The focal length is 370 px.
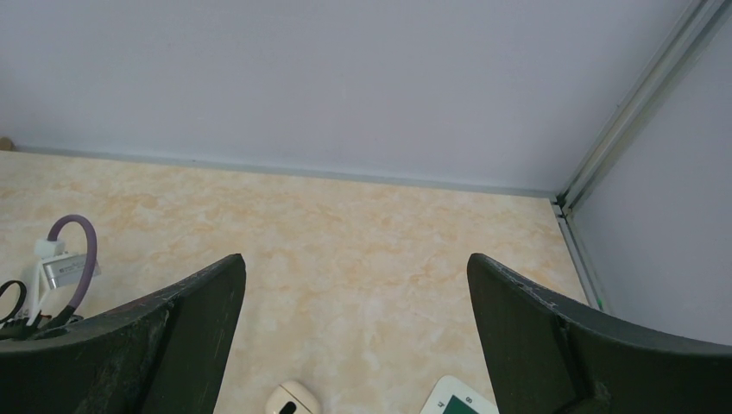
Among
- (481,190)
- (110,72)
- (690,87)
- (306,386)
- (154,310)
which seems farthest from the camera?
(481,190)

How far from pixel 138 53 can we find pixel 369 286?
450 millimetres

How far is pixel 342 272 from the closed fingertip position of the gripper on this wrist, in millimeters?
366

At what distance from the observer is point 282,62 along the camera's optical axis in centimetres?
51.1

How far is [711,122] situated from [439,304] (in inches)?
14.73

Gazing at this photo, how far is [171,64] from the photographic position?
51.9 centimetres

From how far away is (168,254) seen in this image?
50.2 centimetres

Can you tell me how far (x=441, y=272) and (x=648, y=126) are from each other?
0.346m

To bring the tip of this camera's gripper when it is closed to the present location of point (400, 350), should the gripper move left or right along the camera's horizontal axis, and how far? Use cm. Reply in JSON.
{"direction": "right", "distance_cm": 4.5}

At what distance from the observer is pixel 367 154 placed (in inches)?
24.68

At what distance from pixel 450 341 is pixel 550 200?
0.348 meters

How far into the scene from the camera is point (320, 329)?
454 mm

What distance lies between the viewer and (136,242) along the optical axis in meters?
0.510

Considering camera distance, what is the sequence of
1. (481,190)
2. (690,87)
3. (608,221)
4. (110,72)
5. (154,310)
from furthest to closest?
(481,190)
(608,221)
(110,72)
(690,87)
(154,310)

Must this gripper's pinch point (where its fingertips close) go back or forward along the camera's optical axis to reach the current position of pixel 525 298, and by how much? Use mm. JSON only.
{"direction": "back", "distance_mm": 51}

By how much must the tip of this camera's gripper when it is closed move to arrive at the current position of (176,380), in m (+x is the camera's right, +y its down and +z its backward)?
(-0.044, 0.022, 0.056)

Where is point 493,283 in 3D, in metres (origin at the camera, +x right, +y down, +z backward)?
(0.041, 0.024, -0.120)

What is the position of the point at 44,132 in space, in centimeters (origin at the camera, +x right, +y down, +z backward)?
(-53.5, -12.8, -61.3)

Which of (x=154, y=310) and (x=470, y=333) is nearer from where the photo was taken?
(x=154, y=310)

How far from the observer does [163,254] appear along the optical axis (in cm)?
50.3

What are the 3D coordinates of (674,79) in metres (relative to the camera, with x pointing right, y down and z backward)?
(0.390, -0.164, -0.466)

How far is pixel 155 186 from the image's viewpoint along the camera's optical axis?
1.901 ft

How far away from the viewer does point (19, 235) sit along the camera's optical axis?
0.501m

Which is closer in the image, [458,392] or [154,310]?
[154,310]

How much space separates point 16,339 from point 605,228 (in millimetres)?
714

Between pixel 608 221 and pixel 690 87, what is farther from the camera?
pixel 608 221

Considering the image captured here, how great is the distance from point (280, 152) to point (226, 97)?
0.121 meters
